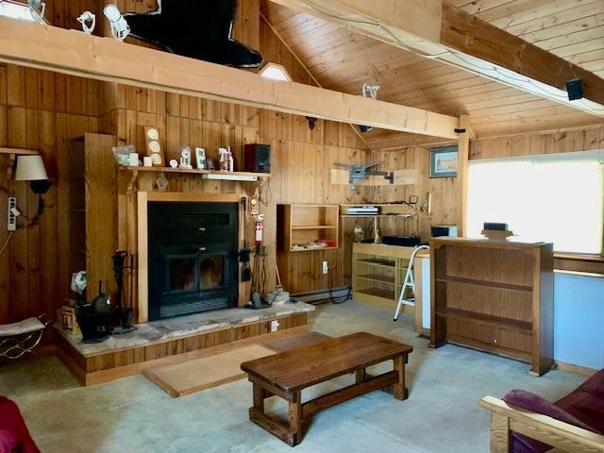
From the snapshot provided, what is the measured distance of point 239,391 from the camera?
3395 millimetres

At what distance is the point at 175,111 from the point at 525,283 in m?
3.76

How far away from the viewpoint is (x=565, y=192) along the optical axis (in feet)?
15.6

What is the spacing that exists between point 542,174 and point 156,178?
416cm

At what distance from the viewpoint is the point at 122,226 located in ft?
13.5

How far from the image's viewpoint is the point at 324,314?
18.7 ft

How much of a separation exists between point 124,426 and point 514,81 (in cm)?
354

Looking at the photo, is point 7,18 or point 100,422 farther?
point 100,422

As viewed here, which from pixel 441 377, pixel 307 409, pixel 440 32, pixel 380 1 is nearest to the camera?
pixel 380 1

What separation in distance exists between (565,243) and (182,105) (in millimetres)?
4311

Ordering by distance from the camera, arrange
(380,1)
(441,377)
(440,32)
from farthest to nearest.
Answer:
(441,377) > (440,32) > (380,1)

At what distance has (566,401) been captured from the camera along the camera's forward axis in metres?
2.37

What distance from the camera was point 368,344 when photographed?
130 inches

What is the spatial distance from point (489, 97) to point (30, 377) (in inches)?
202

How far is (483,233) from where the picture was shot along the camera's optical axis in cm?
433

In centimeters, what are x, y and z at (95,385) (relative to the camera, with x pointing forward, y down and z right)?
(347, 125, -162)

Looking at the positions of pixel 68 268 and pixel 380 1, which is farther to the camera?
pixel 68 268

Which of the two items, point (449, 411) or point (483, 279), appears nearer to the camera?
point (449, 411)

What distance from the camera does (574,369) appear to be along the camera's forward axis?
382 centimetres

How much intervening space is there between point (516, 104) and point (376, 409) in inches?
137

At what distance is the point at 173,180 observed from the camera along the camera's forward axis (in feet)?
14.5

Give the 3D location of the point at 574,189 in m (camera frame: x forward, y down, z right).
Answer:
(4.69, -0.40, 2.89)

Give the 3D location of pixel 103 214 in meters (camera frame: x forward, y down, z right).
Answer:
(4.04, -0.11, -1.82)
